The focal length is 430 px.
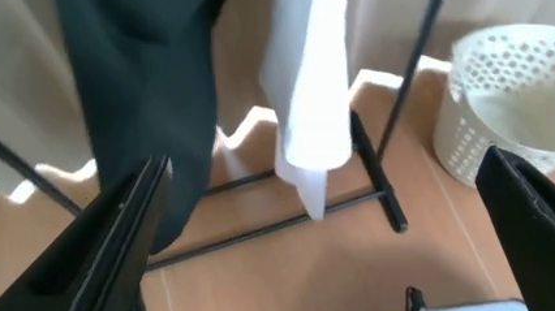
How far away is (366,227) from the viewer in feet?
3.866

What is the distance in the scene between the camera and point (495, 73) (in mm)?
1215

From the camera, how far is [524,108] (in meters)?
1.243

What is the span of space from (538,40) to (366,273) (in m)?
0.773

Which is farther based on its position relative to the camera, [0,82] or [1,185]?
[1,185]

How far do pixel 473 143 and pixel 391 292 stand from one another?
0.440 meters

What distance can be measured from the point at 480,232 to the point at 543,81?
463mm

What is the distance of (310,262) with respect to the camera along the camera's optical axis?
113.6cm

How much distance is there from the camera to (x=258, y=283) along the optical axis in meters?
1.113

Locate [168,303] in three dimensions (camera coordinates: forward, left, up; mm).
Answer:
(1097, 288, -396)

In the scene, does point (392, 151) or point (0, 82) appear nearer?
point (0, 82)

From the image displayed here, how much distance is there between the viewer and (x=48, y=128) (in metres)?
1.097

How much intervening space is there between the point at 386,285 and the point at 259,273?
342mm

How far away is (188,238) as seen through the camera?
46.62 inches

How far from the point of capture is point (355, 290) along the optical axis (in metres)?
1.090

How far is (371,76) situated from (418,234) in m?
0.530

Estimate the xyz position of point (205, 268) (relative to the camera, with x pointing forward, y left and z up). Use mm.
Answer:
(1140, 197, -313)

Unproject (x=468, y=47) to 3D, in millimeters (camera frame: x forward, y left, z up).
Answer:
(1127, -515, 290)

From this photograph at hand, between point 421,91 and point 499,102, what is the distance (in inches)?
9.68

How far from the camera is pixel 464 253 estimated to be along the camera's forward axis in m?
1.123
